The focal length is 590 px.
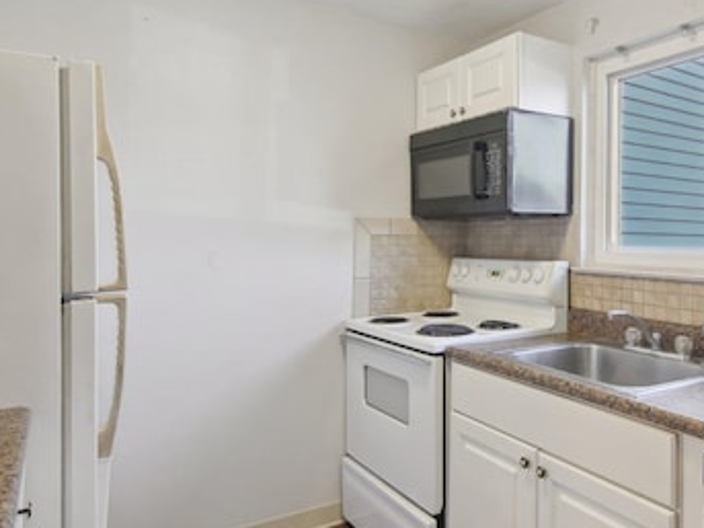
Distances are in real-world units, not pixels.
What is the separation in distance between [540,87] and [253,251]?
4.41 feet

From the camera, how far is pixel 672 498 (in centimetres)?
119

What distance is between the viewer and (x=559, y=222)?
2.43 m

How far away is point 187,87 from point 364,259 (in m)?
1.00

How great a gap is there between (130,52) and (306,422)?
1.60 metres

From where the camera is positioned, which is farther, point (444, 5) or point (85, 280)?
point (444, 5)

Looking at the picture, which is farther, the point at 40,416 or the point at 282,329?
the point at 282,329

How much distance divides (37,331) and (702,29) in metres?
2.11

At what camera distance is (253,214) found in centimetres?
254

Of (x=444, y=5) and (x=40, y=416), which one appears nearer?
(x=40, y=416)

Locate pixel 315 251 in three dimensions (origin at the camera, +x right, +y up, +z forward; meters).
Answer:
(-0.14, 0.06, 2.65)

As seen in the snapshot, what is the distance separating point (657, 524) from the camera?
122 centimetres

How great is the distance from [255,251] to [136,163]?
537 millimetres

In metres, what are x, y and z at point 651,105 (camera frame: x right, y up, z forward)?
(1.17, 0.62, 2.12)

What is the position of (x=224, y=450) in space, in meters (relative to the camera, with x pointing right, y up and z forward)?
(-0.47, -0.74, 2.53)

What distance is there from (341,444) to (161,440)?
74cm

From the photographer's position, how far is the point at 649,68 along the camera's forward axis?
2074 millimetres

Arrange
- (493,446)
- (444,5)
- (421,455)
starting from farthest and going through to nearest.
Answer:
(444,5) > (421,455) > (493,446)

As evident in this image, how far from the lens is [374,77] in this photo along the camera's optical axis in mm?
2751

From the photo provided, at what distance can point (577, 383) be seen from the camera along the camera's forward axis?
1.46 metres

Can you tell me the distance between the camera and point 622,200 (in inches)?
87.9

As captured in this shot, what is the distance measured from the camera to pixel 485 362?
1804 mm

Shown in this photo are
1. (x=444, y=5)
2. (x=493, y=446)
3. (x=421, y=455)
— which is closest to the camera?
(x=493, y=446)
